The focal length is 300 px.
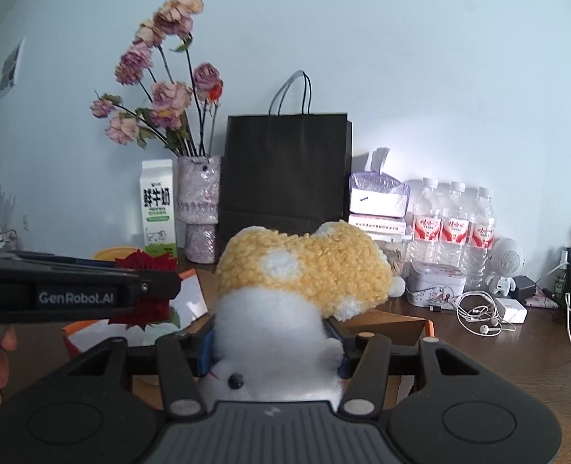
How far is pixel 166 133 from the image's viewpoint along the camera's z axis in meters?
0.601

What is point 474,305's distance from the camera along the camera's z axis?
1.491 feet

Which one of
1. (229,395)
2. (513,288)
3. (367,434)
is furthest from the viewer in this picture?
(513,288)

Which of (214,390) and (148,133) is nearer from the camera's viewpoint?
(214,390)

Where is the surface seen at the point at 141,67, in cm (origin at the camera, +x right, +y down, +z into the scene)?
(-27.7, -33.1, 46.9)

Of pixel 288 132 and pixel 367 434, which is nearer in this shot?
pixel 367 434

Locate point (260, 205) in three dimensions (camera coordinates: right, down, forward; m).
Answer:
(-0.049, -0.052, 0.583)

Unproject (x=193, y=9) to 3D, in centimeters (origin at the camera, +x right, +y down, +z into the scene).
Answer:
(-14.6, -37.5, 37.3)

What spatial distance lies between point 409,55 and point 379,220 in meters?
0.385

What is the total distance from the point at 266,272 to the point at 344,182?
412 mm

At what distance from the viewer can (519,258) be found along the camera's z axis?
0.465 metres

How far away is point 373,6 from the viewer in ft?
1.674

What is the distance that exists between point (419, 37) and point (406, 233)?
0.441 meters

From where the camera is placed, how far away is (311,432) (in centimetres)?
4.7

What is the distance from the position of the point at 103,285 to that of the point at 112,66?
1.042 m

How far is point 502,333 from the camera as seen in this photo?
380 mm

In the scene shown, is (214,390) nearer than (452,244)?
Yes

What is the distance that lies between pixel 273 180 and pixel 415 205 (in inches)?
11.46

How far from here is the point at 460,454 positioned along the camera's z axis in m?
0.035

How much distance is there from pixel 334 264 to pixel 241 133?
0.498 metres

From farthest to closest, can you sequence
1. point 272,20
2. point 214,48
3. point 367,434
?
1. point 214,48
2. point 272,20
3. point 367,434

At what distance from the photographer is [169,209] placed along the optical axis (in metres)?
0.604

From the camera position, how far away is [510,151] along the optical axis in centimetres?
48.7
